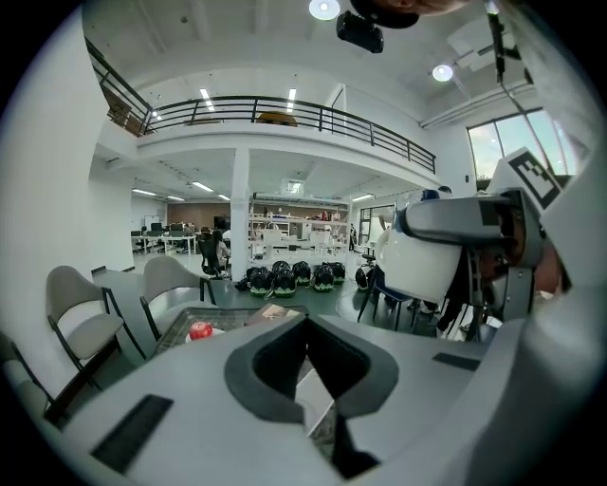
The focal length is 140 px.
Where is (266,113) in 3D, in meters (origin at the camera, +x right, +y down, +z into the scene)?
(-0.787, -2.686, 2.299)

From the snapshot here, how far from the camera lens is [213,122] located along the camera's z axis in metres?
2.12

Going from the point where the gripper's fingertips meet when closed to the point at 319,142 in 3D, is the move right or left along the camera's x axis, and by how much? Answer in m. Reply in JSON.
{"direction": "right", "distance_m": 0.267}

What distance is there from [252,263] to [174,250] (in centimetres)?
515.4

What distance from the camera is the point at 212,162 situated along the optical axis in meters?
2.81

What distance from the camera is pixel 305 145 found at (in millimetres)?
2275

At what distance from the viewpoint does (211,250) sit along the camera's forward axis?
8.137 ft

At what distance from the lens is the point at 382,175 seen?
287.1cm

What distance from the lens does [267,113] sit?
7.546 ft

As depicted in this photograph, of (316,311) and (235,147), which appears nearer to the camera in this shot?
(316,311)

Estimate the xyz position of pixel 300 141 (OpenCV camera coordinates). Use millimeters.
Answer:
(-72, -1815, 2241)

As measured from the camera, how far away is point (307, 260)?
2960 millimetres

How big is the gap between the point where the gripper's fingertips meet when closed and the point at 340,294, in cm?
235.9

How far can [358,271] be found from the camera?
2366 mm

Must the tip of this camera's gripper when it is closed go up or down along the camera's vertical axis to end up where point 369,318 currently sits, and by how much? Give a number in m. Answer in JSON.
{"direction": "down", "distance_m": 0.906}

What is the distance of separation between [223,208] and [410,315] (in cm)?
762.9

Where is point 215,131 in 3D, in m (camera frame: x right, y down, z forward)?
(-1.511, -1.918, 1.844)

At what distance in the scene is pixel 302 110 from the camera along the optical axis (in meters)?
2.33

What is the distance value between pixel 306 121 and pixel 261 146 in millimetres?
1297

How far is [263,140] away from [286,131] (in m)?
0.43

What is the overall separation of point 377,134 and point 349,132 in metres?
0.81

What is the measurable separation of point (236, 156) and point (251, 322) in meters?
2.57

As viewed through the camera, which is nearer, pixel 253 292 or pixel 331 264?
pixel 253 292

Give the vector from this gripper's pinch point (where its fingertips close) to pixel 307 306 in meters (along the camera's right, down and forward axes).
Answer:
(0.040, 0.801, 1.746)

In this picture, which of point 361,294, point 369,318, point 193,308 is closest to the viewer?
point 193,308

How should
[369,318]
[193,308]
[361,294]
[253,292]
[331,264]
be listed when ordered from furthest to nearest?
[331,264]
[361,294]
[253,292]
[369,318]
[193,308]
